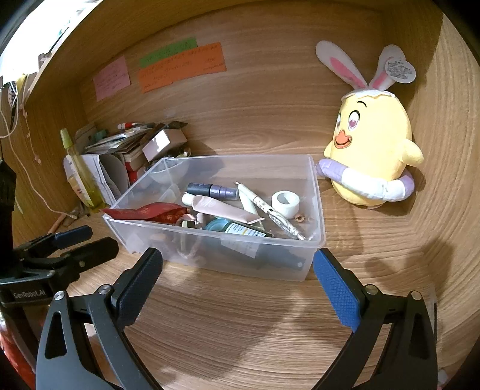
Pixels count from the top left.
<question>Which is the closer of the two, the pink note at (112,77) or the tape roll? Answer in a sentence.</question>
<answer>Of the pink note at (112,77) and the tape roll, the camera is closer to the tape roll.</answer>
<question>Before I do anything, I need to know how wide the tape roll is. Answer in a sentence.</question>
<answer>From the image, the width of the tape roll is estimated at 41 millimetres.</answer>
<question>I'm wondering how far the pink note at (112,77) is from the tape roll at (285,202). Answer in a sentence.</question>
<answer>A string stretched from the tape roll at (285,202) to the pink note at (112,77) would measure 511 millimetres.</answer>
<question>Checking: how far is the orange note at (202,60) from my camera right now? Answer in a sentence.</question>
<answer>The orange note at (202,60) has a depth from the camera of 282 millimetres.</answer>
